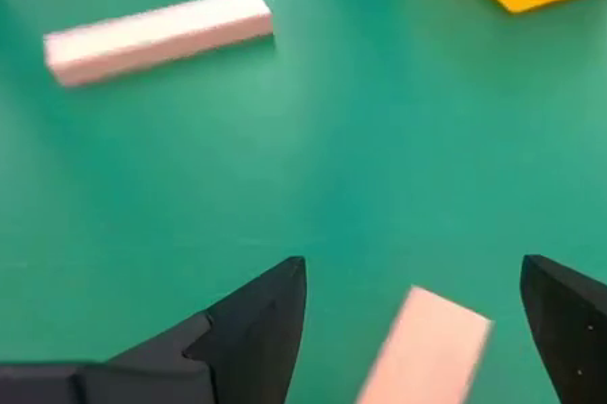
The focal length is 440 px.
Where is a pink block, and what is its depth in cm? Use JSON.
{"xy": [417, 366], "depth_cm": 16.2}
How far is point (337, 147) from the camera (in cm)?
22.1
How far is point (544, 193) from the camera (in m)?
0.205
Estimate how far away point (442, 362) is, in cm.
16.2
